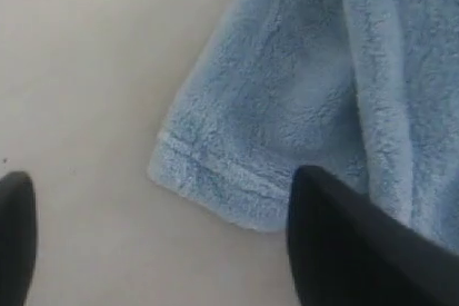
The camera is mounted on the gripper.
| the towel at (361, 59) height off gripper centerline, wrist view | Up by 5 mm |
| forward distance from the gripper tips along the gripper's pointing direction to the towel at (361, 59) | 112 mm |
| lateral move to align with the towel at (361, 59) | Right by 79 mm |
